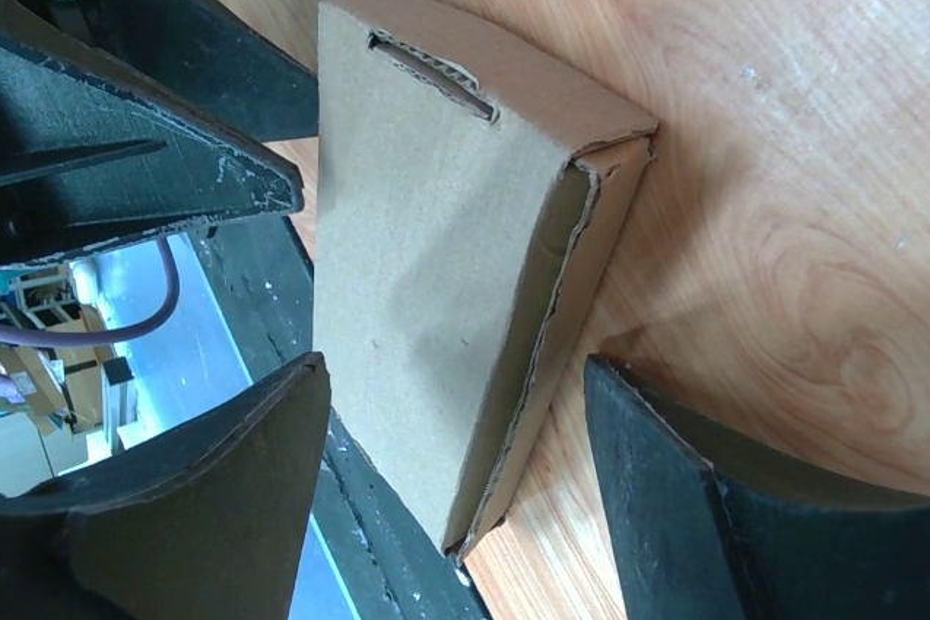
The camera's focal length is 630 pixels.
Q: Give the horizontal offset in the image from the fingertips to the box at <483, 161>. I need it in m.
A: Right 0.010 m.
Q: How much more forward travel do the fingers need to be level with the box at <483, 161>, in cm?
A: 1.6 cm.
